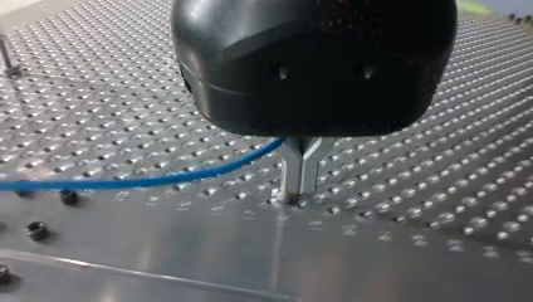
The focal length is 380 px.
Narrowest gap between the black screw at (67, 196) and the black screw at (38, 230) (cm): 2.1 centimetres
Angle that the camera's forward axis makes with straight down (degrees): 57°
